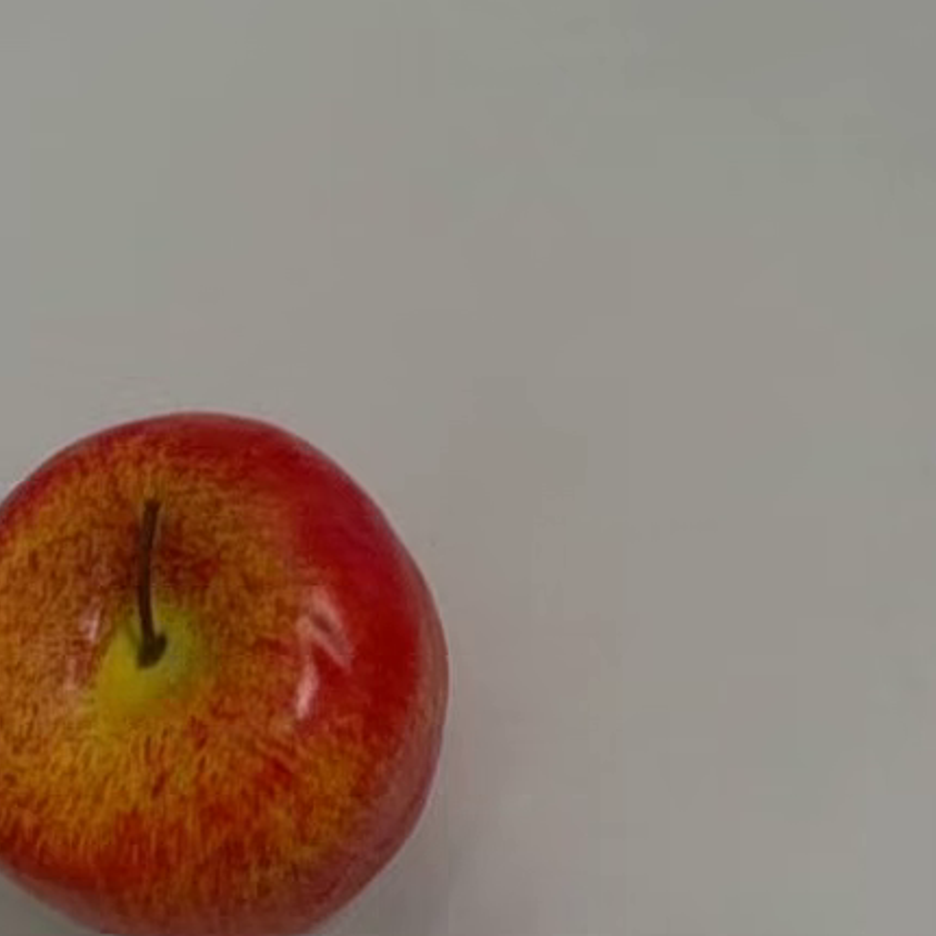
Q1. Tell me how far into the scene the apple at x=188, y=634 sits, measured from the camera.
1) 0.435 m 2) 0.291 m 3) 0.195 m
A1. 3

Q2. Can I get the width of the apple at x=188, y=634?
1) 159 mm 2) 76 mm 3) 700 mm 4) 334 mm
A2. 2

